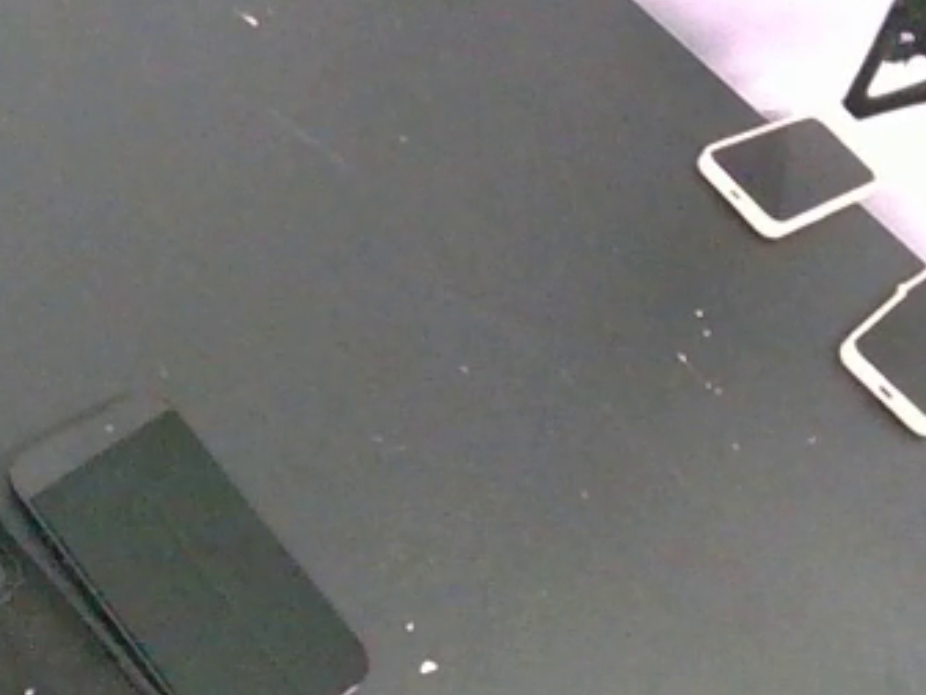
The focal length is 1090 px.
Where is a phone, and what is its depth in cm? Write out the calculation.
Pixel: (191, 577)
Edge pixels: (116, 630), (258, 516)
Apparent size = sqrt((258 - 116)**2 + (630 - 516)**2) = 182 px
Physical size ~ 6.9 cm
Distance from the camera = focal length * physical size / apparent size = 1090 * 6.9 / 182 = 41.3 cm
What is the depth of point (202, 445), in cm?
44.0
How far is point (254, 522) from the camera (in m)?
0.429
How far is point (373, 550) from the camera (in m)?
0.450
